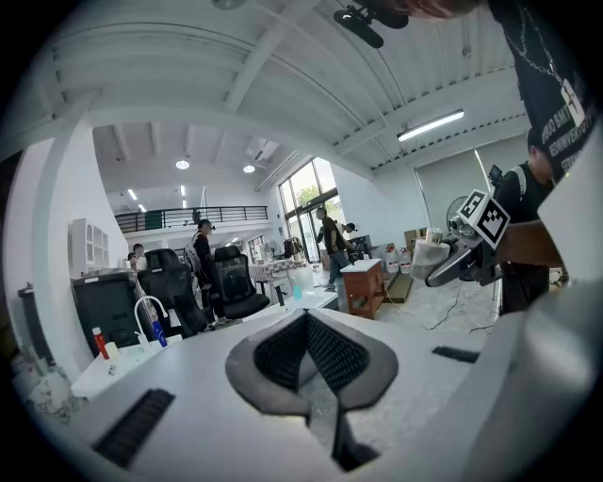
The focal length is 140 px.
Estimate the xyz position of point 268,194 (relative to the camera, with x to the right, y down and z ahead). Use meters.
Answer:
(-1.907, -2.526, 7.495)

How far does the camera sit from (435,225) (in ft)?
9.567

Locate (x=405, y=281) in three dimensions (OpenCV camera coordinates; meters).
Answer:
(2.119, 0.863, 2.506)

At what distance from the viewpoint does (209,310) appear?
1301mm

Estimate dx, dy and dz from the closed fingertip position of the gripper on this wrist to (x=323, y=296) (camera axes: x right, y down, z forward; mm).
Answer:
(181, 457, 1129)

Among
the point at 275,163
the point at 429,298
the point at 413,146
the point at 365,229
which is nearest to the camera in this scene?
the point at 429,298

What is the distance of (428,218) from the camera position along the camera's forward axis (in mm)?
2960

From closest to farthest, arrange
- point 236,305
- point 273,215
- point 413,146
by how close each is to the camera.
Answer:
point 236,305, point 413,146, point 273,215

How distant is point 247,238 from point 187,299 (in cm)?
720.7

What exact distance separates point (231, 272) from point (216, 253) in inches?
12.54

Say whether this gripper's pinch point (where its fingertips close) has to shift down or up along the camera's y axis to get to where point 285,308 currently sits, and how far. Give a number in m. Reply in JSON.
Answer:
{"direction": "down", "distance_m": 0.542}

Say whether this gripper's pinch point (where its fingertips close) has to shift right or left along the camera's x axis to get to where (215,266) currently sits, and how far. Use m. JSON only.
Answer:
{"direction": "left", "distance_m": 1.131}

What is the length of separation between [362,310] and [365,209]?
3242 millimetres

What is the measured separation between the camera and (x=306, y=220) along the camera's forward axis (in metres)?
6.329

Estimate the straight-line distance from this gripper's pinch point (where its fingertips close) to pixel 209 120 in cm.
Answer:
183.4

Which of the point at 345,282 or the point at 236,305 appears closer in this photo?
the point at 236,305

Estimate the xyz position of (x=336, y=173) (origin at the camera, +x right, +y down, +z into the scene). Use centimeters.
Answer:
(120.0, -235.7, 468.7)

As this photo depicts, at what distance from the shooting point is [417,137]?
2248 millimetres

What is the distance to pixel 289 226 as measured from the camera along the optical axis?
23.181ft

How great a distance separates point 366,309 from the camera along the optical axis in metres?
1.853

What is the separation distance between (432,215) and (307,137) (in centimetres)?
360.6

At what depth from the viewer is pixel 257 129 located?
1389mm

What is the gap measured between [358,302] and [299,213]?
197.70 inches

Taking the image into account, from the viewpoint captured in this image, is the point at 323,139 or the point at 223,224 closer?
the point at 323,139

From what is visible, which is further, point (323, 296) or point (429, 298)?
point (429, 298)

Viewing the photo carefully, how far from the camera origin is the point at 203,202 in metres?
6.449

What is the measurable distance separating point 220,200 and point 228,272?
6.273 metres
